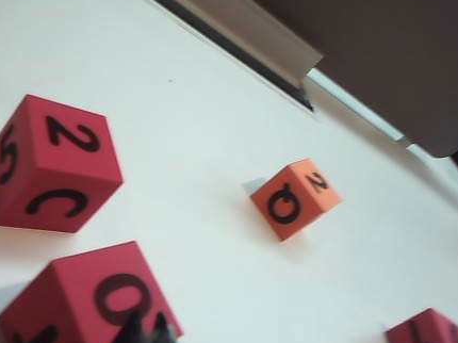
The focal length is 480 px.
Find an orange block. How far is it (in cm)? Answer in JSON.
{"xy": [296, 195], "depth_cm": 42.3}
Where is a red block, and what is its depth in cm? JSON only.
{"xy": [52, 162], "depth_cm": 23.7}
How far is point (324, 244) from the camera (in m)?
0.485
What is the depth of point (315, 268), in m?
0.441
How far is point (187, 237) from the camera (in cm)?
35.2
